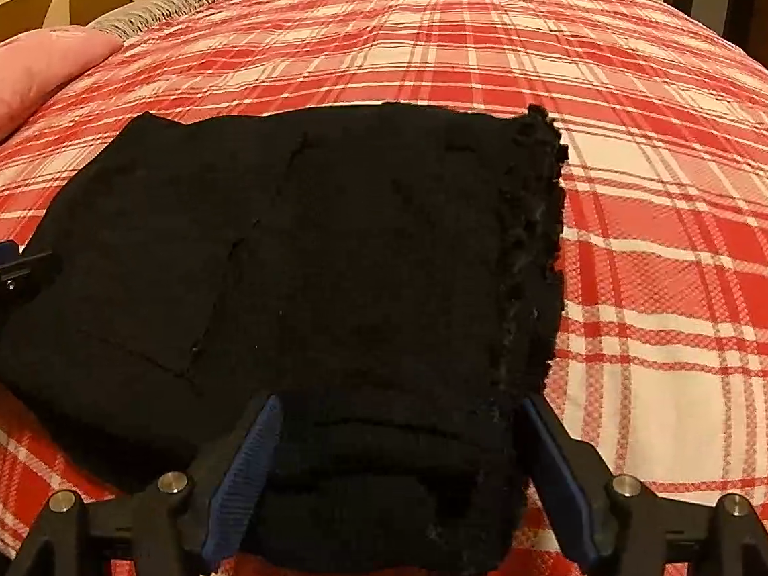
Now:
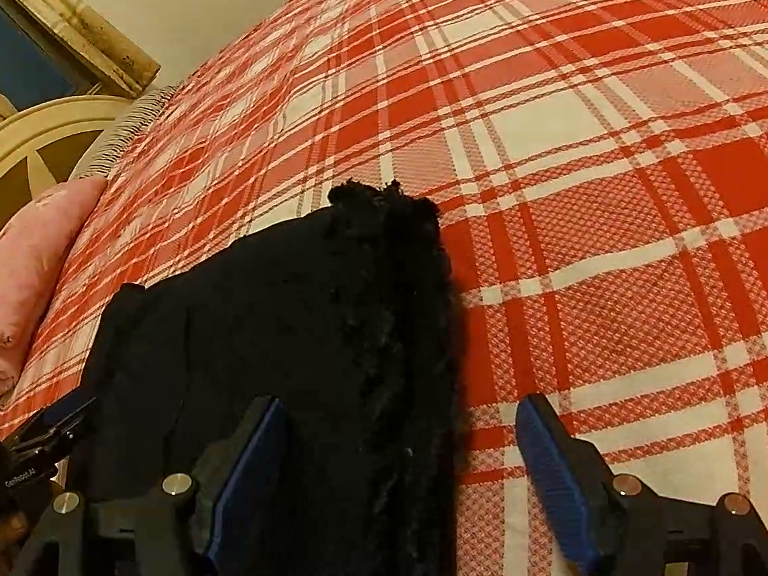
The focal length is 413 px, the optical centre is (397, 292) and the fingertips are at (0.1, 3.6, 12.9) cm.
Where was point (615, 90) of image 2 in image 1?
[666, 159]
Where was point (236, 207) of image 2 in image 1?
[304, 102]
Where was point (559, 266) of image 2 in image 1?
[618, 237]
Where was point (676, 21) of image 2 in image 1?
[717, 139]
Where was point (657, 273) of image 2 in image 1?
[681, 266]
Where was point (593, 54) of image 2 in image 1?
[654, 130]
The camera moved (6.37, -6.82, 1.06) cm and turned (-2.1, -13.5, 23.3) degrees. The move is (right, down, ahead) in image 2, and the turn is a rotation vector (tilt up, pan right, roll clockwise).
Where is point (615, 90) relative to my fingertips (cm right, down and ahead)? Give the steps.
Same point in image 1: (666, 159)
Lens distortion: too large to triangulate
Estimated depth: about 15.8 cm
Right of the camera: about 10.3 cm
Down from the camera: about -9.5 cm
From the fingertips = (right, down, depth) - fingertips = (10.3, -9.5, 15.8) - (0.1, 3.6, 12.9) = (10.2, -13.1, 2.9) cm
If I closed now, would that point be between the fingertips? no
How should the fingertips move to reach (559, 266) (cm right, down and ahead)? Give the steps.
Same point in image 1: (618, 237)
Lens distortion: too large to triangulate
Estimated depth: about 13.1 cm
Right of the camera: about 5.4 cm
Down from the camera: about -0.9 cm
From the fingertips = (right, down, depth) - fingertips = (5.4, -0.9, 13.1) - (0.1, 3.6, 12.9) = (5.3, -4.5, 0.2) cm
If I closed now, would that point be between the fingertips? no
